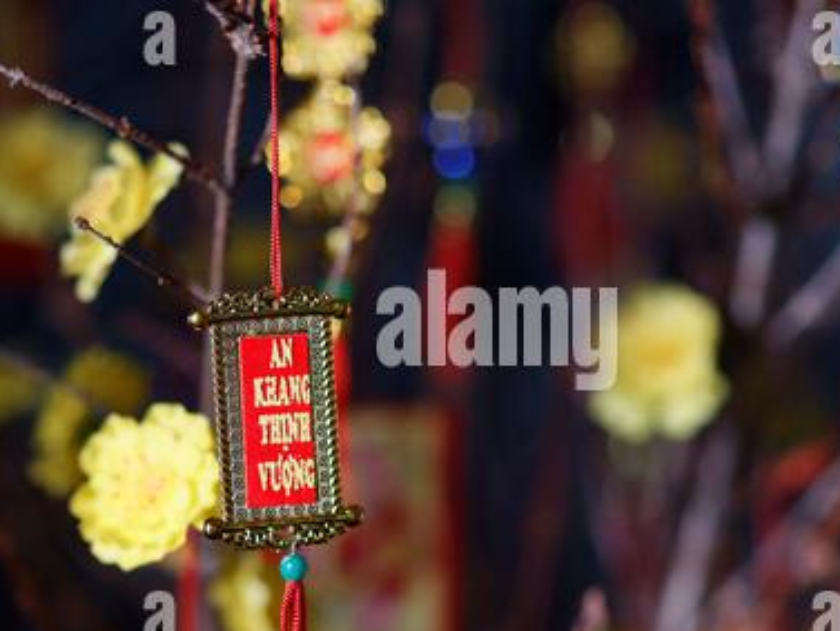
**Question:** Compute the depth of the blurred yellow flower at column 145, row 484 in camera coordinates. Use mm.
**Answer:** 543 mm

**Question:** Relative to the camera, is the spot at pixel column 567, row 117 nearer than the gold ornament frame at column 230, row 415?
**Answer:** no

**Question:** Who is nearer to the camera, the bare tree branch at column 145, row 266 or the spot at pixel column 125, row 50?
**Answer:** the bare tree branch at column 145, row 266

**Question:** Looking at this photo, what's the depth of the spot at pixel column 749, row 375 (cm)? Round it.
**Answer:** 77 cm

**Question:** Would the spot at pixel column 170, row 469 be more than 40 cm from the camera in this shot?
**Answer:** yes

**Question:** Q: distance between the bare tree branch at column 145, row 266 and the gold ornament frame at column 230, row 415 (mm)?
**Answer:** 40 mm

